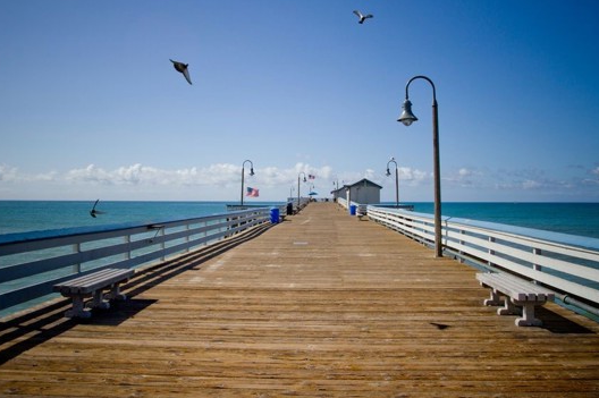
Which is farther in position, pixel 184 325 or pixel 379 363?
pixel 184 325

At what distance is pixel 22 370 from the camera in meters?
3.54

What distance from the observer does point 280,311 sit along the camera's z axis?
5441 mm

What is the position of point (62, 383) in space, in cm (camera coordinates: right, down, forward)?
(-224, 175, 331)

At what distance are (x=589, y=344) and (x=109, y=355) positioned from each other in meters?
5.56

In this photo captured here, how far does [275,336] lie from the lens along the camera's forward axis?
4455mm

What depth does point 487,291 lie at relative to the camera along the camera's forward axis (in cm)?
648

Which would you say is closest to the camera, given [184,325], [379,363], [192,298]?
[379,363]

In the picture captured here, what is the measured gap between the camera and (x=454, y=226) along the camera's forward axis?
9878mm

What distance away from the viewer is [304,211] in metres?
40.2

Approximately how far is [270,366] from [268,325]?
3.80ft

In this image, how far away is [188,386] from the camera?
329 cm

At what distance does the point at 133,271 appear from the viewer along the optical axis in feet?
20.3

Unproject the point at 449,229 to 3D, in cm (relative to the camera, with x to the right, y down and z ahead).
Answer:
(461, 95, 1070)

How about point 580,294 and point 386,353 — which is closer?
point 386,353

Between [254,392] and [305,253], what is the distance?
317 inches

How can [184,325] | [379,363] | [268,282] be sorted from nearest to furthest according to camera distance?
[379,363]
[184,325]
[268,282]

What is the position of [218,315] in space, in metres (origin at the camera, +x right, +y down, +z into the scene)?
(-1.21, 1.75, 5.22)

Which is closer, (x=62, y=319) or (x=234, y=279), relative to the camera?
(x=62, y=319)

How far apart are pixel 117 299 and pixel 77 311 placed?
862 millimetres

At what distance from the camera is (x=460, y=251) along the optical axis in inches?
389

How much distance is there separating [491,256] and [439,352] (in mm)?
4685

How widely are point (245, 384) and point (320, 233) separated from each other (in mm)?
14279
